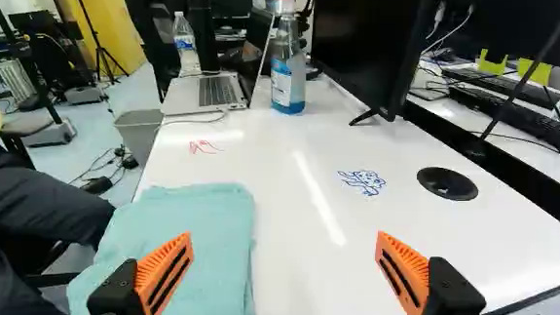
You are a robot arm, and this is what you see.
object width the blue drawing (cm) = 7.2
nearer item, the white counter vs the round black disc = white counter
